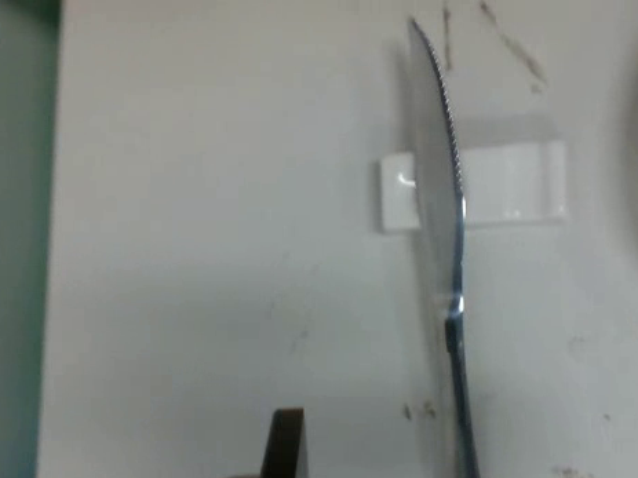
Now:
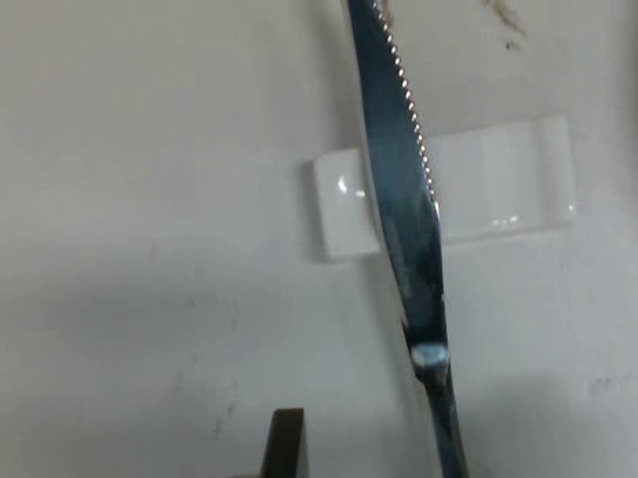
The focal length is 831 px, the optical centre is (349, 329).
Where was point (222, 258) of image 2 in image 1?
[308, 226]
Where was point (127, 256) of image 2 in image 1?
[242, 220]
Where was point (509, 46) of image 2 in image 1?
[534, 90]
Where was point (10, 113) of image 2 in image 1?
[172, 112]
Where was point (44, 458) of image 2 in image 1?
[169, 359]
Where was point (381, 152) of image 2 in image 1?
[427, 157]
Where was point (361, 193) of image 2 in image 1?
[413, 184]
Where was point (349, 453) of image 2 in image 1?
[385, 377]
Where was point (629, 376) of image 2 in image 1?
[598, 339]
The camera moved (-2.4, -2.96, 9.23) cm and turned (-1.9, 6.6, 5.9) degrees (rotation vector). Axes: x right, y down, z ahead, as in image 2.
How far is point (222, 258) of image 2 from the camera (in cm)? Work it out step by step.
Match in image 1: (308, 226)
Lens distortion: small
Corrected for the turn = (308, 226) rotated by (1.9, -6.6, -5.9) degrees = (199, 206)
Parallax in y = 206 − 258 = -52 px
Pixels from centre = 206 − 329 = -123 px
Depth = (focal length × move down − pixels from centre × move ahead) ÷ parallax = (831 × (-2.96) − (-123) × 9.23) ÷ (-52) = (-2459.76 − (-1135.29)) ÷ (-52) = -1324.47 ÷ (-52) = 25.5 cm
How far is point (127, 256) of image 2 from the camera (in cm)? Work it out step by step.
Match in image 1: (242, 220)
Lens distortion: small
Corrected for the turn = (242, 220) rotated by (1.9, -6.6, -5.9) degrees = (130, 206)
Parallax in y = 206 − 256 = -50 px
Pixels from centre = 206 − 329 = -123 px
Depth = (focal length × move down − pixels from centre × move ahead) ÷ parallax = (831 × (-2.96) − (-123) × 9.23) ÷ (-50) = (-2459.76 − (-1135.29)) ÷ (-50) = -1324.47 ÷ (-50) = 26.5 cm
